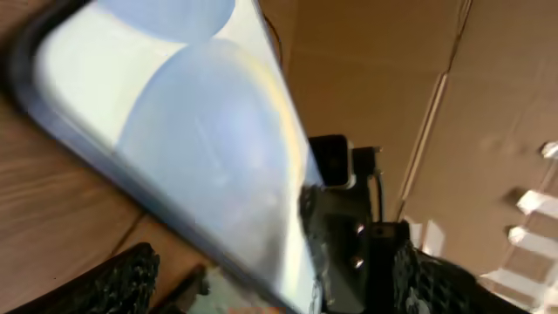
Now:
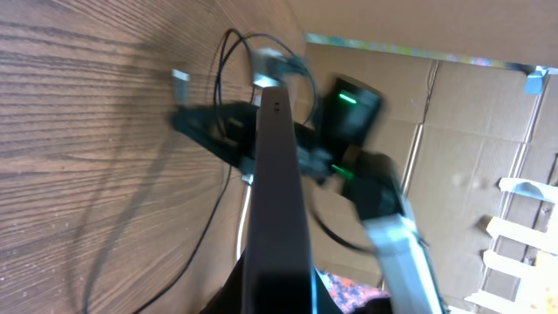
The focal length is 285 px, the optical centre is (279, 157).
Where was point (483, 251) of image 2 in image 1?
[510, 228]
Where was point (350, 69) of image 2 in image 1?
[356, 4]
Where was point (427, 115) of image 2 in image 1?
[454, 61]
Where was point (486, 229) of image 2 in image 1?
[518, 204]
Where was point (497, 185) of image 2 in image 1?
[540, 151]
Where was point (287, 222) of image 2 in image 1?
on the gripper
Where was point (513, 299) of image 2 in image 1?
[541, 280]
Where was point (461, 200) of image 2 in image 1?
[489, 168]
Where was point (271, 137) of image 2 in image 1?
moved
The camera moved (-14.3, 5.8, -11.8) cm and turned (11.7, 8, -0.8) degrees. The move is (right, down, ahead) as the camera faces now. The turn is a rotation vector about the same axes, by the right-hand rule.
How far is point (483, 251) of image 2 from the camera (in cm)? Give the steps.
Match in image 1: (510, 228)
Lens distortion: small
Corrected for the turn = (510, 228) rotated by (-11.7, -8, 0.8) degrees = (462, 286)
Disparity in y = 286 − 251 = 35 px
Pixels from centre = 286 − 157 = 129 px
Depth = (focal length × move down − pixels from centre × move ahead) ÷ disparity = (285 × 5.8 − 129 × (-11.8)) ÷ 35 = (1653 − (-1522.2)) ÷ 35 = 3175.2 ÷ 35 = 90.7 cm
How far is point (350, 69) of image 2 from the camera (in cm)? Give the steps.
Match in image 1: (356, 4)
Lens distortion: small
Corrected for the turn = (356, 4) rotated by (-11.7, -8, 0.8) degrees = (312, 76)
Disparity in x = 312 − 350 = -38 px
Pixels from centre = 312 − 279 = 33 px
Depth = (focal length × move right − pixels from centre × move ahead) ÷ disparity = (285 × (-14.3) − 33 × (-11.8)) ÷ (-38) = (-4075.5 − (-389.4)) ÷ (-38) = -3686.1 ÷ (-38) = 97.0 cm
